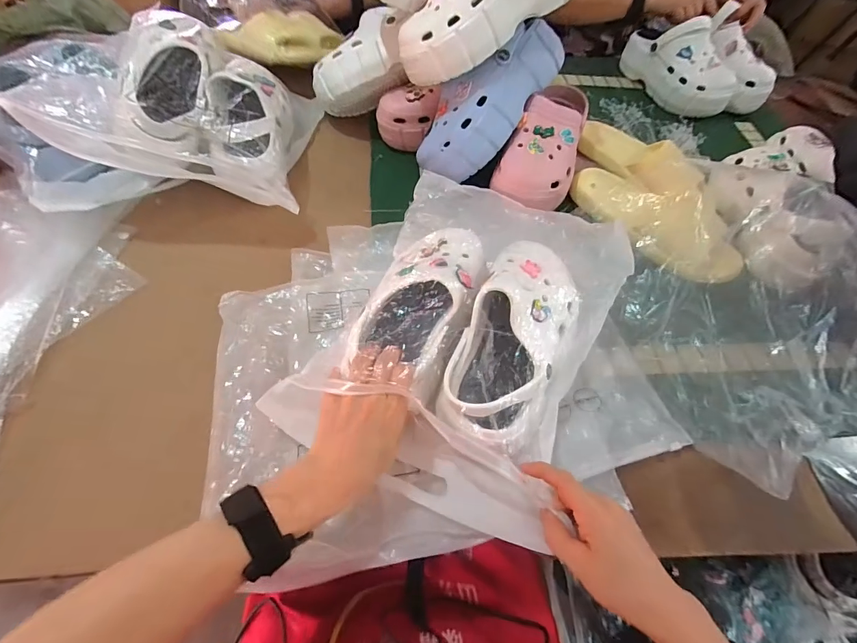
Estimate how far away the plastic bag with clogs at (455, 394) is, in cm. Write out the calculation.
Opposite edges: (494, 192), (400, 495)
True size ≈ 34.5 cm
Size in the image = √((494 − 400)² + (495 − 192)²) = 317 px
Focal length ≈ 400 px
Depth = focal length × true size / size in the image = 400 × 34.5 / 317 = 43.5 cm
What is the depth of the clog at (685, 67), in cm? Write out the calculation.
Opposite edges: (620, 70), (731, 70)
True size ≈ 22.9 cm
Size in the image = 731 − 620 = 111 px
Depth = focal length × true size / size in the image = 400 × 22.9 / 111 = 82.5 cm
